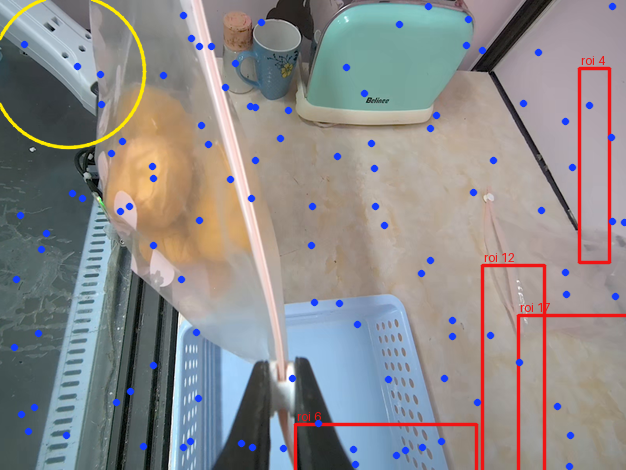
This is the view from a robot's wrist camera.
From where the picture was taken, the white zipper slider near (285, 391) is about 8.5 cm away.
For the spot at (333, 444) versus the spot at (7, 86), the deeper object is the spot at (7, 86).
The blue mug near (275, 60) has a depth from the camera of 43.0 cm.
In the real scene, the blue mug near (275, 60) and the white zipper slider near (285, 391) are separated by 47.4 cm, point to point.
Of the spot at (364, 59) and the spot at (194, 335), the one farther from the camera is the spot at (364, 59).
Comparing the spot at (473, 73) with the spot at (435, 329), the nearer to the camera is the spot at (435, 329).
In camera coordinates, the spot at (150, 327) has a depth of 32.4 cm.
